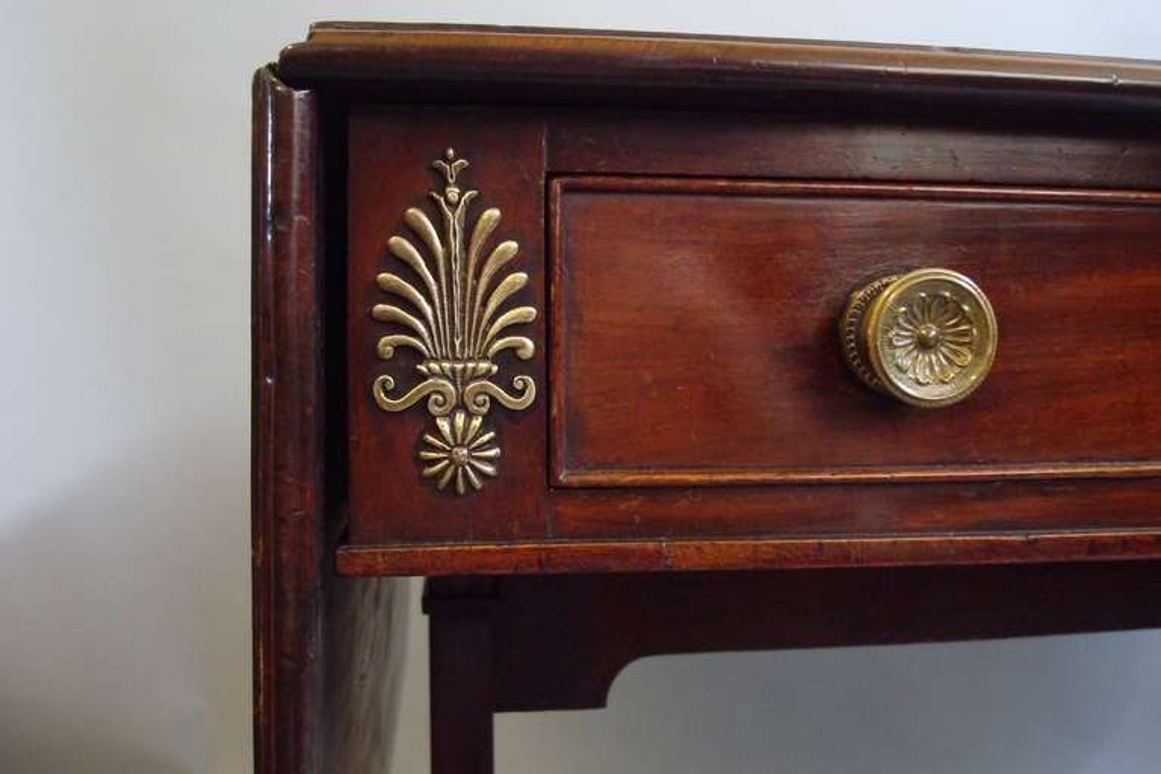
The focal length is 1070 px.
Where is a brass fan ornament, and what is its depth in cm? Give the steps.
Position in the image: (454, 330)
Edge pixels: (448, 148), (463, 493)
Apparent span = sqrt((463 - 448)**2 + (493 - 148)**2) = 345 px
True span ~ 9.0 cm
Depth = focal length * true span / apparent span = 1070 * 9.0 / 345 = 27.9 cm
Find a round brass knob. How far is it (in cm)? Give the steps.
Position in the image: (919, 336)
Edge pixels: (839, 325), (995, 346)
Apparent span = sqrt((995 - 839)**2 + (346 - 325)**2) = 157 px
True span ~ 4.2 cm
Depth = focal length * true span / apparent span = 1070 * 4.2 / 157 = 28.6 cm
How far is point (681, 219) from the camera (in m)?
0.283
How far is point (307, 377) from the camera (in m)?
0.269
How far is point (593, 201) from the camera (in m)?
0.281
